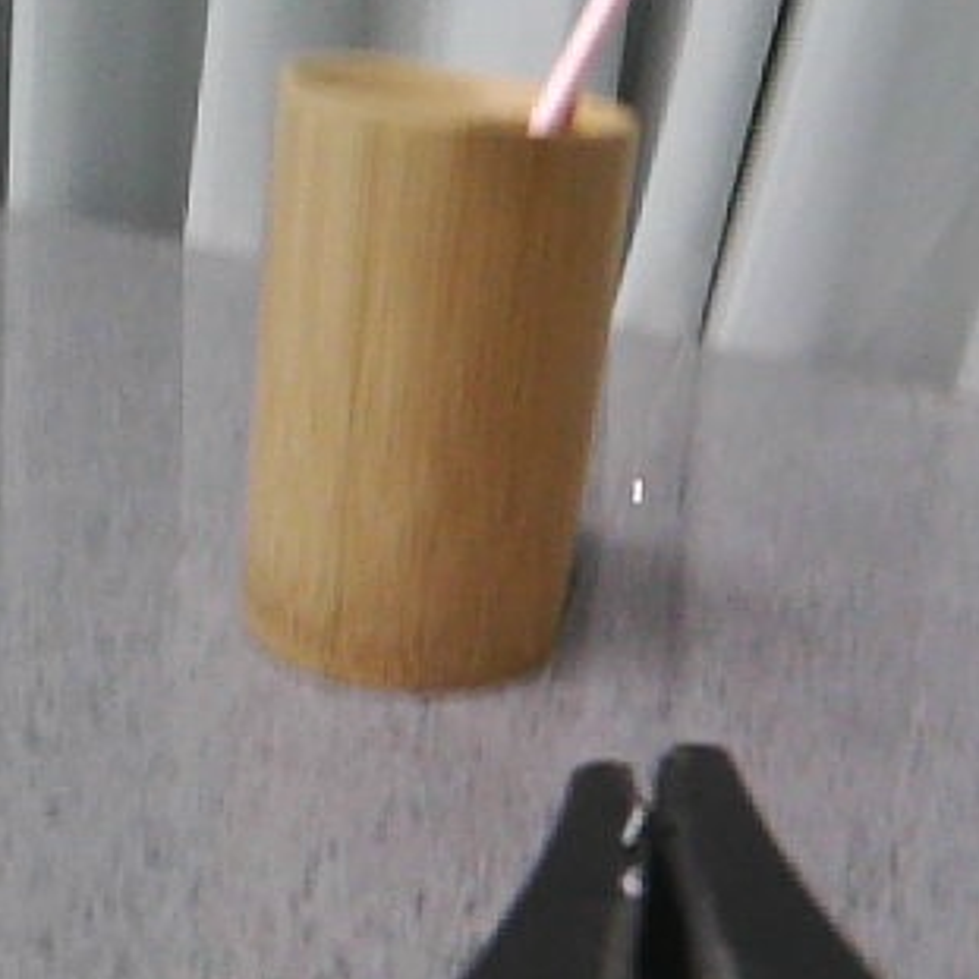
What does the tan bamboo cup located at (445, 247) measure across in cm?
7.4
Measure longest side of the tan bamboo cup located at (445, 247). Answer in cm.
14.8
